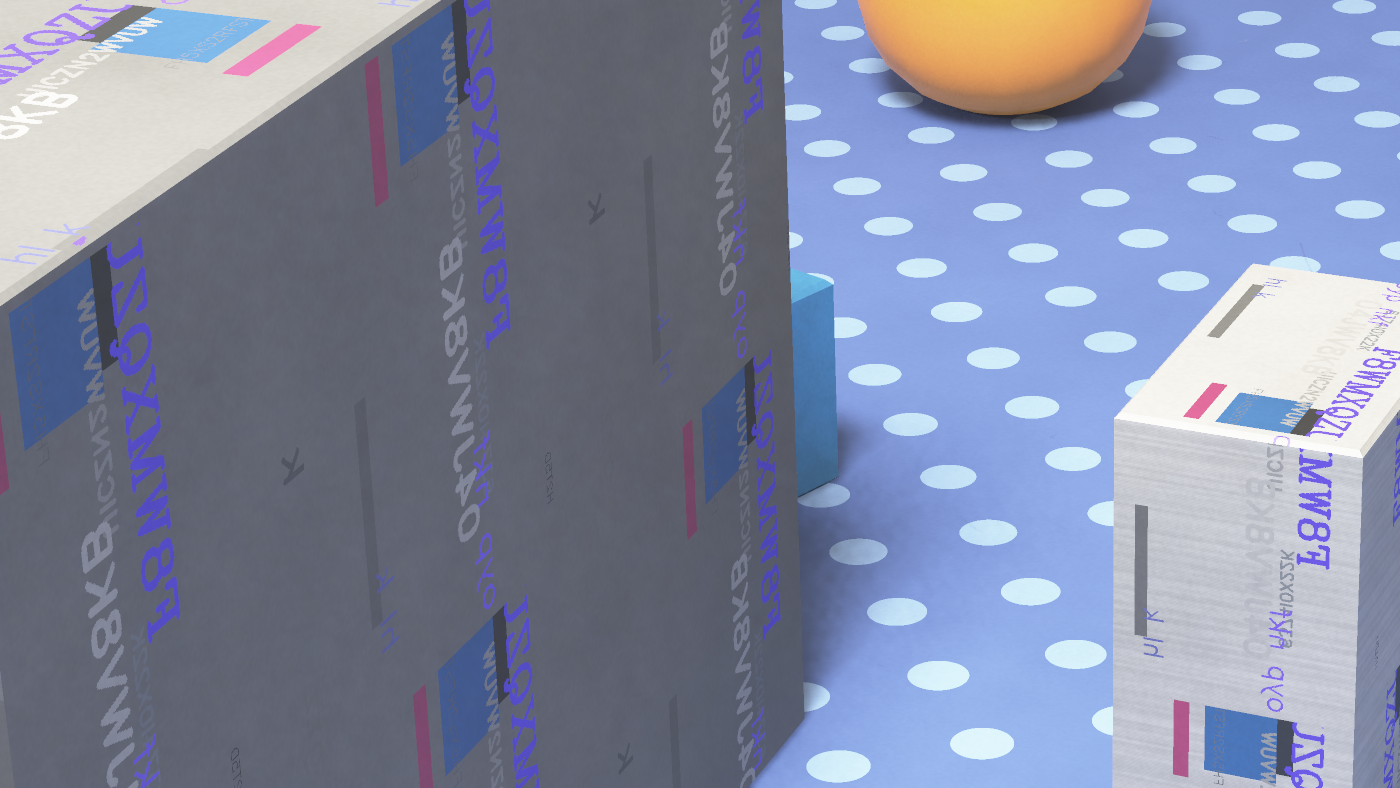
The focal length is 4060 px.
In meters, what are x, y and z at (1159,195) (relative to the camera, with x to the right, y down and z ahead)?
(0.099, -0.043, 0.874)

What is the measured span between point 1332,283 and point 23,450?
0.27m

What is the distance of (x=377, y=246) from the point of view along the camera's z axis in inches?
19.87

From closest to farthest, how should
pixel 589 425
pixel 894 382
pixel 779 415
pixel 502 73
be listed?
pixel 502 73 < pixel 589 425 < pixel 779 415 < pixel 894 382

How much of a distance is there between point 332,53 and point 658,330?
11.0 cm

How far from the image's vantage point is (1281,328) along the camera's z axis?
62.4 centimetres

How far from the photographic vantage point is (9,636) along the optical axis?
437 mm

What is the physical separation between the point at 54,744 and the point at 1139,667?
0.21 m

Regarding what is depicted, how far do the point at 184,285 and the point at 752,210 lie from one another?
0.558ft

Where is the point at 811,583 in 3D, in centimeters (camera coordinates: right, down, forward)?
(2.0, 3.3, 71.5)

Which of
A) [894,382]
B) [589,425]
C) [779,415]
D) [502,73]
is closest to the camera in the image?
[502,73]

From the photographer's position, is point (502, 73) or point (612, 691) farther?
point (612, 691)

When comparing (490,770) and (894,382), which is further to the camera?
(894,382)

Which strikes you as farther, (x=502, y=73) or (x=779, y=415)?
(x=779, y=415)

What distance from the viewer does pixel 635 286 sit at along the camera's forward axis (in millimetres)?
580

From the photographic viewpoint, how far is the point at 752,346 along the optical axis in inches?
24.61

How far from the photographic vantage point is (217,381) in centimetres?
47.2

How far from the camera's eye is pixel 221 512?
477 mm

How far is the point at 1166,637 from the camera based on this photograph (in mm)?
609

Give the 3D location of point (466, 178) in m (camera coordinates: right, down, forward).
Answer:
(-0.030, -0.028, 0.525)

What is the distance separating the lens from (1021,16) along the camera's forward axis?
0.89 meters

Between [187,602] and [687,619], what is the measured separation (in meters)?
0.15

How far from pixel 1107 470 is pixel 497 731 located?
0.730 feet
